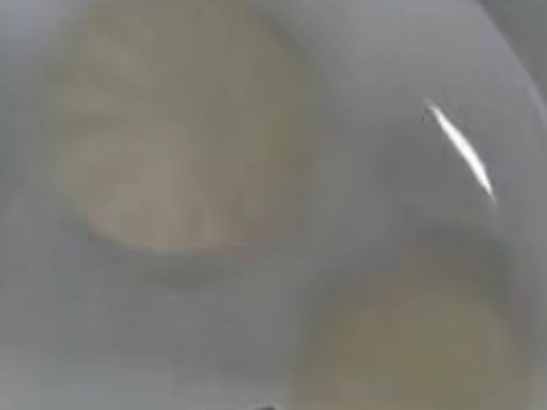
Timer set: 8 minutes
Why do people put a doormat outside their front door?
It lets people wipe dirt and water off their shoes before going inside.
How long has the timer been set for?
8 minutes
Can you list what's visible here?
Blurry roundish beige shapes, a grey surface, a bright streak
How far off is the point at <526, 163> from whoever took this picture? Report lengths in mm.
Approx. 266 mm
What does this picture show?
It is a very blurry close-up of pale, yellowish-beige rounded shapes against a smooth grey surface with a shiny highlight.
For this image, determine the depth of the point at <177, 119>. Report lengths in mm.
Approx. 261 mm
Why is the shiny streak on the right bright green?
The streak on the right is actually white, not green.
